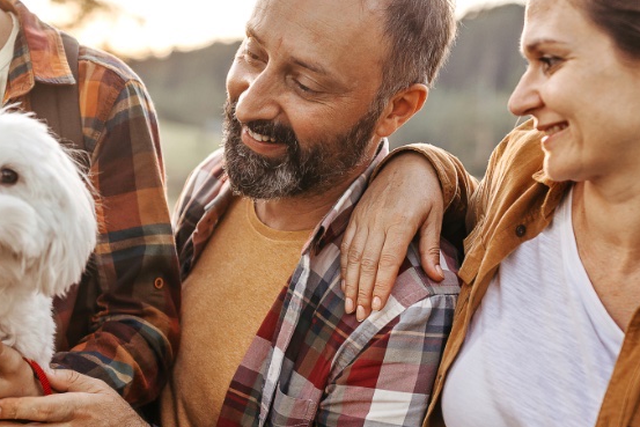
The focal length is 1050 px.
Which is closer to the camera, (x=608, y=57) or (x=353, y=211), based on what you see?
(x=608, y=57)

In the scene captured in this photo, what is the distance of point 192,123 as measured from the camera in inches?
867

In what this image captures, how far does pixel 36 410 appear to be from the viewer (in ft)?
7.68

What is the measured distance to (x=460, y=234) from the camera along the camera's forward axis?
2.92 m

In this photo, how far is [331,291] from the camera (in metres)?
2.69

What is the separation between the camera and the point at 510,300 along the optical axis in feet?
8.11

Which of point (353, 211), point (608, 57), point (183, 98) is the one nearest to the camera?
point (608, 57)

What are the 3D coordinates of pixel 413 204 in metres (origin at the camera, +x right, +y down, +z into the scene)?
(0.24, -0.02, 2.69)

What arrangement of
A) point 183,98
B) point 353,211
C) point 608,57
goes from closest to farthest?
point 608,57
point 353,211
point 183,98

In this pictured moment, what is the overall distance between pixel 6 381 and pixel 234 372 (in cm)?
62

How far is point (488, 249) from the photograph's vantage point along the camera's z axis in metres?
2.50

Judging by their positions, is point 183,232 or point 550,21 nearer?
point 550,21

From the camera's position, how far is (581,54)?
231 cm

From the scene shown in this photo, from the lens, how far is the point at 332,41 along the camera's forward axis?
2813mm

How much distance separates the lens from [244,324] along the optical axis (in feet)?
9.31

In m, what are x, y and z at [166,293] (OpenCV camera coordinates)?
(-0.42, 0.22, 2.86)

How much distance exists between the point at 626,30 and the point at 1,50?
170 cm

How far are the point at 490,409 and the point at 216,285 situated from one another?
0.94 metres

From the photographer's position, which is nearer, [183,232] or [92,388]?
[92,388]

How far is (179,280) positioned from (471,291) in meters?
0.89

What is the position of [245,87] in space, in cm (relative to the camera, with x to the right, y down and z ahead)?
(-21, -35, 297)

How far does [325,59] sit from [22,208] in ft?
3.06

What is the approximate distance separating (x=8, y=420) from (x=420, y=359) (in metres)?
0.98
